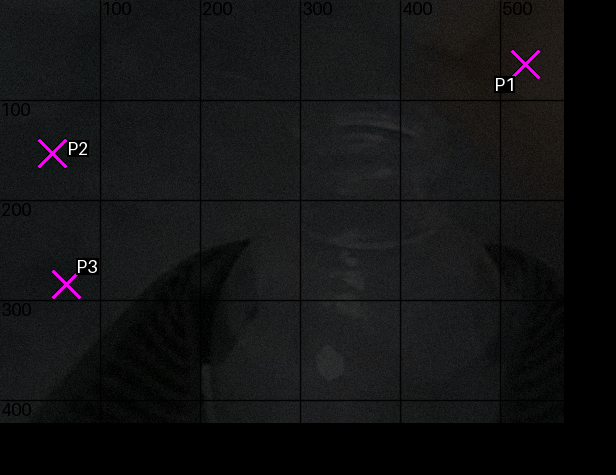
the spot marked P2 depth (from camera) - 226 millimeters
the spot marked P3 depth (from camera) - 225 millimeters
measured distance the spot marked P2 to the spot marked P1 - 142 millimeters
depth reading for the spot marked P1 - 234 millimeters
